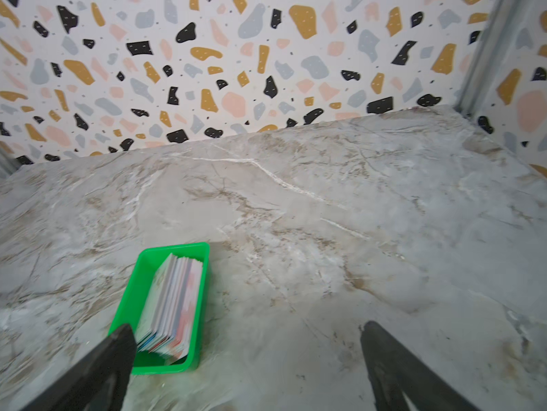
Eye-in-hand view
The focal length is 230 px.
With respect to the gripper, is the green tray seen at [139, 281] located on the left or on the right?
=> Left
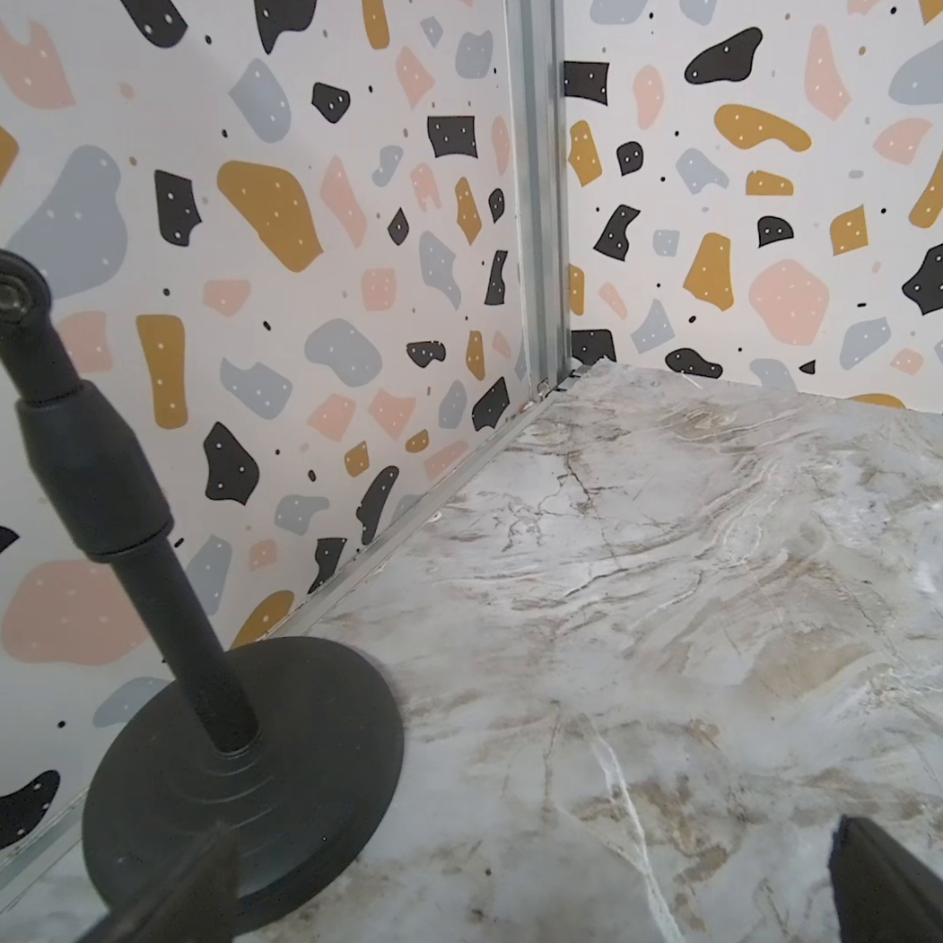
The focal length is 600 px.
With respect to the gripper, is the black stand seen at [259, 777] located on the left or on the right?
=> Left
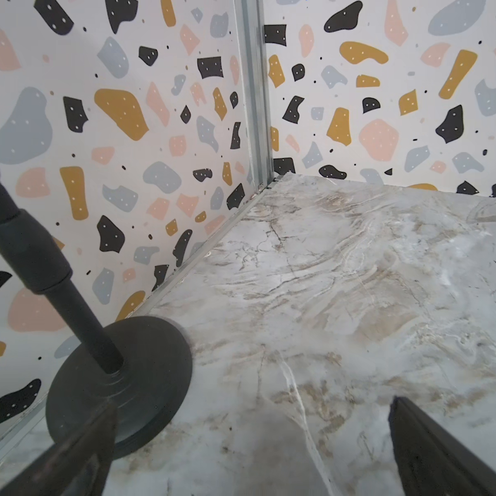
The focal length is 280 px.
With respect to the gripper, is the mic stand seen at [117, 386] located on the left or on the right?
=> Left
